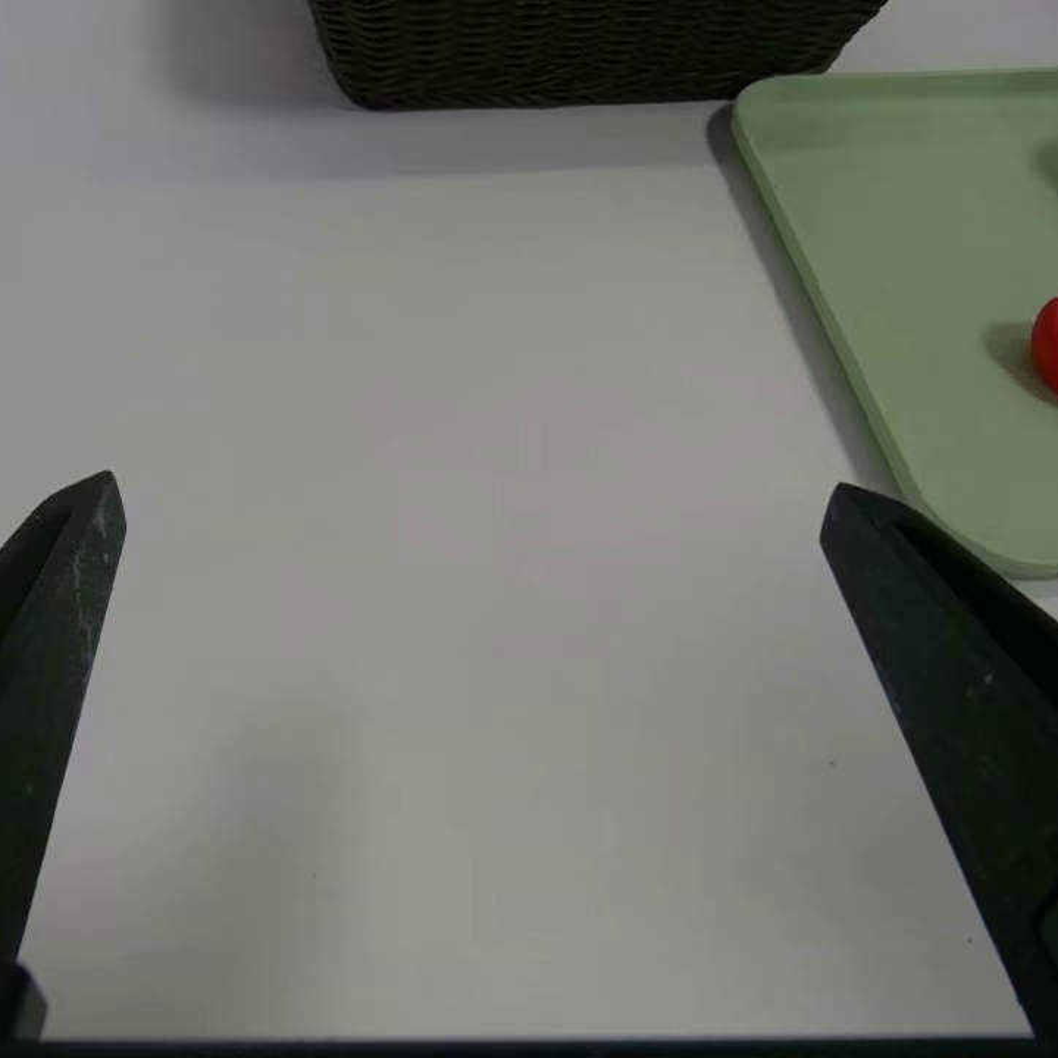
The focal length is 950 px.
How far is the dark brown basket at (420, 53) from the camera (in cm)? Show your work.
Real size ≈ 23.1 cm
Edges: (326, 54), (836, 54)
Apparent size = 836 − 326 = 510 px
Distance = focal length × real size / apparent size = 950 × 23.1 / 510 = 43.0 cm
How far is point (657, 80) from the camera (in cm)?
43.2
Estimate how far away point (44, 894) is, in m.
0.243
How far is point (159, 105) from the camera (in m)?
0.436
